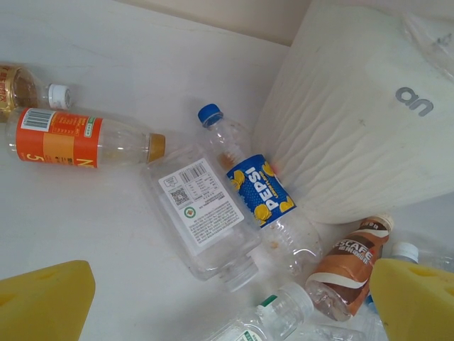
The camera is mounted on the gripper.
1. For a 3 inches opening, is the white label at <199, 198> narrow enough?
Yes
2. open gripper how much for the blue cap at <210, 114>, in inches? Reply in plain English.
From the image, the width of the blue cap at <210, 114> is estimated at 1.2 inches.
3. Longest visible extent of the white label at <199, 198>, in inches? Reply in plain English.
In the real world, the longest dimension of the white label at <199, 198> is about 3.2 inches.
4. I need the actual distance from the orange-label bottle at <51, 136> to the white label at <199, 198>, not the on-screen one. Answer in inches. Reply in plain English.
The actual distance between the orange-label bottle at <51, 136> and the white label at <199, 198> is close to 6.5 inches.
